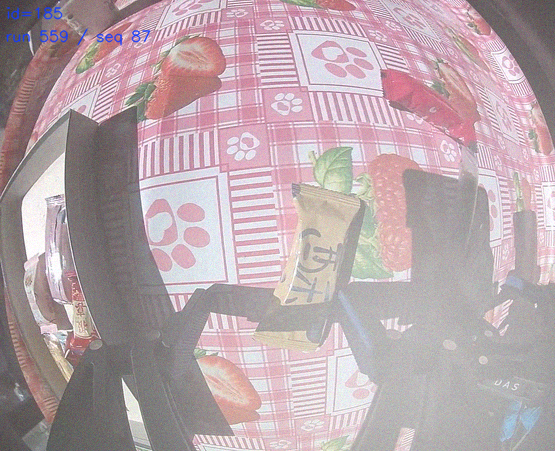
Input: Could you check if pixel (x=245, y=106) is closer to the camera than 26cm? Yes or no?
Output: Yes
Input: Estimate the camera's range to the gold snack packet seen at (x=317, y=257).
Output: It's 10.4cm away.
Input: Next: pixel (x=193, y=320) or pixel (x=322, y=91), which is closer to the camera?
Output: Looks like pixel (x=193, y=320).
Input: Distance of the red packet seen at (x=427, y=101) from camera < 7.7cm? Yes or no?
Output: No
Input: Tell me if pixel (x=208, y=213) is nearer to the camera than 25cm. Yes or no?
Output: Yes
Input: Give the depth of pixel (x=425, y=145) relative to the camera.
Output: About 11.8cm.
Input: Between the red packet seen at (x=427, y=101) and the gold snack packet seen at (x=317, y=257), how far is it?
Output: Roughly 14.3cm in a straight line.
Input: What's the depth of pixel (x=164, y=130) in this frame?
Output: I'd say 11.7cm.
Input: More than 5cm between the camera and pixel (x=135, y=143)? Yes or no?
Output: Yes
